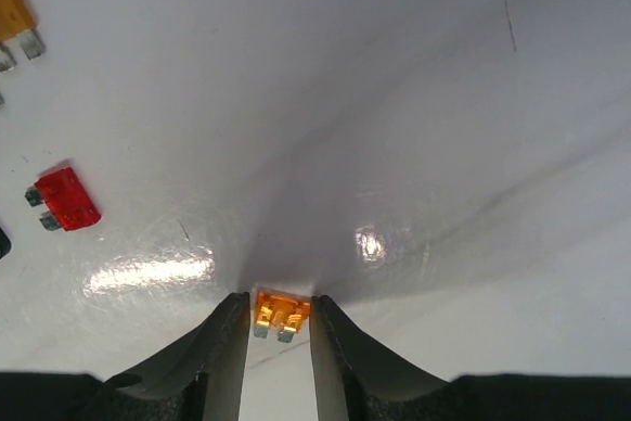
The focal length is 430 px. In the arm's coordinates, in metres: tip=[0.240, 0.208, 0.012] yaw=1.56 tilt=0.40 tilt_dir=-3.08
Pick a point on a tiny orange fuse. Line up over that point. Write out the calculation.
Tiny orange fuse: pixel (280, 311)
Going straight down, the gripper lands at: (270, 303)
Error right in the picture ≈ 0.004 m
Error up in the picture ≈ -0.003 m
Picture right, in the arm's axes = (cos(yaw), sin(yaw)) = (cos(1.56), sin(1.56)) = (0.011, 1.000)
Picture up, in the arm's axes = (-sin(yaw), cos(yaw)) = (-1.000, 0.011)
Move = error right · picture right + error up · picture up = 0.004 · (0.011, 1.000) + (-0.003) · (-1.000, 0.011) = (0.003, 0.004) m
Target = tip + move = (0.240, 0.208) + (0.003, 0.004) = (0.243, 0.212) m
Distance to move = √(0.003² + 0.004²) = 0.005 m
Lined up before moving (within 0.02 m)? 0.005 < 0.02, so yes
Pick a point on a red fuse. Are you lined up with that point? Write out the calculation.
Red fuse: pixel (59, 189)
Going straight down, the gripper lands at: (270, 303)
Error right in the picture ≈ -0.063 m
Error up in the picture ≈ 0.043 m
Picture right, in the arm's axes = (cos(yaw), sin(yaw)) = (cos(1.56), sin(1.56)) = (0.011, 1.000)
Picture up, in the arm's axes = (-sin(yaw), cos(yaw)) = (-1.000, 0.011)
Move = error right · picture right + error up · picture up = -0.063 · (0.011, 1.000) + 0.043 · (-1.000, 0.011) = (-0.044, -0.063) m
Target = tip + move = (0.240, 0.208) + (-0.044, -0.063) = (0.196, 0.145) m
Distance to move = √((-0.044)² + (-0.063)²) = 0.077 m
Lined up (within 0.02 m)? 0.077 ≥ 0.02, so no
